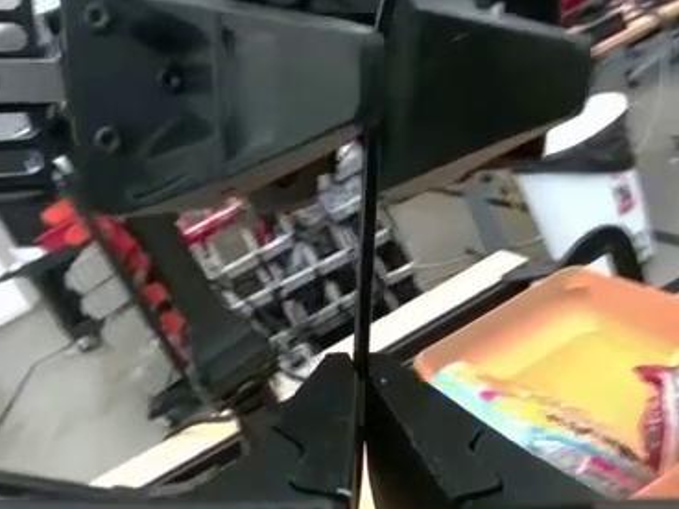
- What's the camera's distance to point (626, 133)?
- 2.09 m
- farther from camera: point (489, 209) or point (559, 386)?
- Point (489, 209)
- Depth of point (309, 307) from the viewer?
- 2.26 m
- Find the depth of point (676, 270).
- 2.17 m
